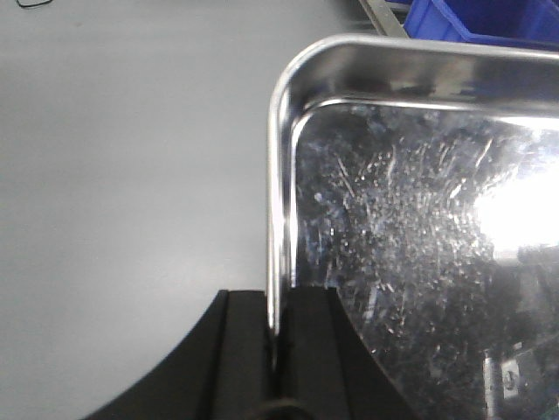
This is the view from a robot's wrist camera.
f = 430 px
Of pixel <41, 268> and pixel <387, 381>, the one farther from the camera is pixel <41, 268>.
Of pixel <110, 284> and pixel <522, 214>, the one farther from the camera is pixel <110, 284>.
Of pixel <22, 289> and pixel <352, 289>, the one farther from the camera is pixel <22, 289>.
